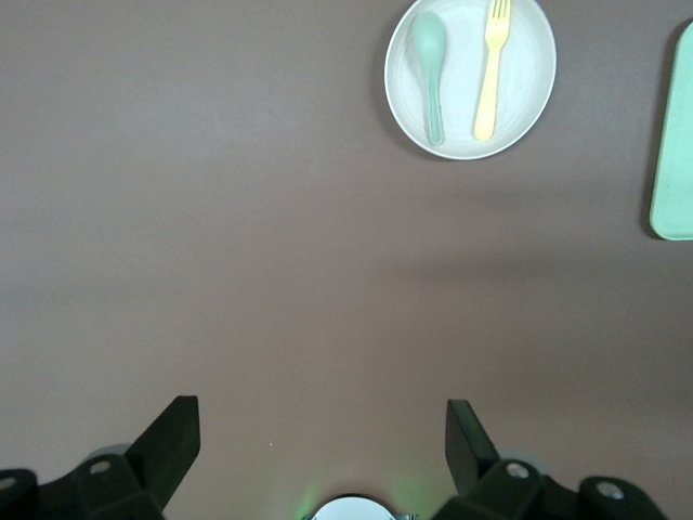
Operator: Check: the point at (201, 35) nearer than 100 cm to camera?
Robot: Yes
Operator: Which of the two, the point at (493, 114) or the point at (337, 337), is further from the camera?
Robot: point at (337, 337)
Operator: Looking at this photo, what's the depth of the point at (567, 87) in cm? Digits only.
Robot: 51.1
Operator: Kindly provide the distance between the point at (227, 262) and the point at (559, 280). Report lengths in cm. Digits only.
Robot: 45.9
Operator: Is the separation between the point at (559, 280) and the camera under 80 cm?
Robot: Yes
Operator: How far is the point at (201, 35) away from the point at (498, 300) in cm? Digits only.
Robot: 51.7
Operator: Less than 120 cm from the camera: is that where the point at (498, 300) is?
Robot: Yes
